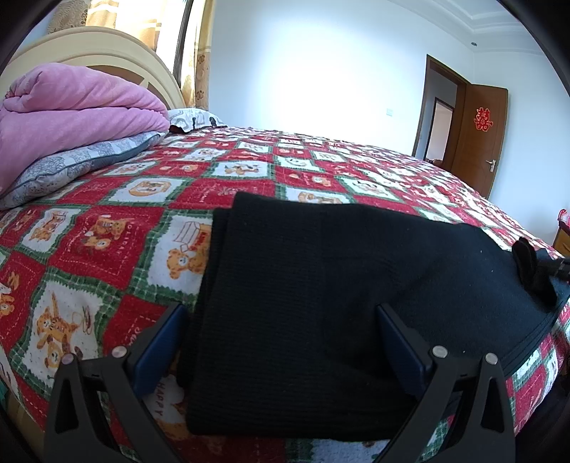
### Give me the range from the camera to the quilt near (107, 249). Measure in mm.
It's about 126 mm away.

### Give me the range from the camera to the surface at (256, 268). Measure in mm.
It's about 100 mm away.

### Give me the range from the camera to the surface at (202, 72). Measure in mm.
It's about 1257 mm away.

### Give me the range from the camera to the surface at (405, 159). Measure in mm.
It's about 1130 mm away.

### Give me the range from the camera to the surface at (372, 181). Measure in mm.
It's about 376 mm away.

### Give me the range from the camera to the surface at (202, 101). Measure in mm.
It's about 1407 mm away.

